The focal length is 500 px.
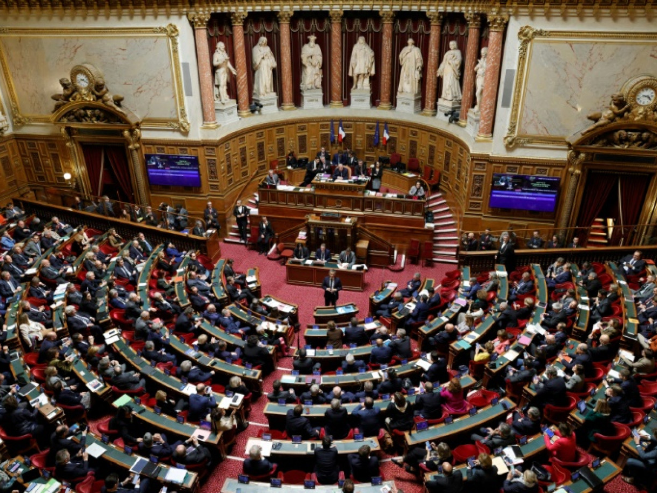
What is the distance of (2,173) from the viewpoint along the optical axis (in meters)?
20.1

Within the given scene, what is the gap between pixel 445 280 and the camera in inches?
608

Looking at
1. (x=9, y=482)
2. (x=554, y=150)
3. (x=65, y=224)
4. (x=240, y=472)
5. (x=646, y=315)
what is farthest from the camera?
(x=65, y=224)

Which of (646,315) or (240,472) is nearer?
(240,472)

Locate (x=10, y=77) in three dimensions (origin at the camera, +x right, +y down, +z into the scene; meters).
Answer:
(-12.13, -6.44, 19.50)

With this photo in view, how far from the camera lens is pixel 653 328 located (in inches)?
425

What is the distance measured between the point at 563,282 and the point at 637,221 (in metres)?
4.77

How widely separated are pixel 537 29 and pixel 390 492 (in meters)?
13.8

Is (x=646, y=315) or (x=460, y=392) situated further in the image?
(x=646, y=315)

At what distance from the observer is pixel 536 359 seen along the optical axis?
10.3m

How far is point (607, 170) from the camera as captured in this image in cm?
1582

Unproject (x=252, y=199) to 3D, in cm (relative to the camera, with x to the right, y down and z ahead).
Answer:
(-311, -190, 2061)

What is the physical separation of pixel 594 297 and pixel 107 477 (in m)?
11.8

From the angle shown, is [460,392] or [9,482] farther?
[460,392]

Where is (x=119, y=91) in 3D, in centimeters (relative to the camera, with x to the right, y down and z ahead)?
(-754, -562, 1840)

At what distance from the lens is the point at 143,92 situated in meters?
18.2

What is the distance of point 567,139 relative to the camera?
15918 mm

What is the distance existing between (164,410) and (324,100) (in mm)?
16584

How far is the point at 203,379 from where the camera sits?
10615mm

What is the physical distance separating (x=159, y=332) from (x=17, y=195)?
1330 cm

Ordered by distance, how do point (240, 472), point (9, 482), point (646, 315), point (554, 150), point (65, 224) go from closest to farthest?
point (9, 482)
point (240, 472)
point (646, 315)
point (554, 150)
point (65, 224)

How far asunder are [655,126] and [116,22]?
17.6 meters

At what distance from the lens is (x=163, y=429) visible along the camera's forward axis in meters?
9.22
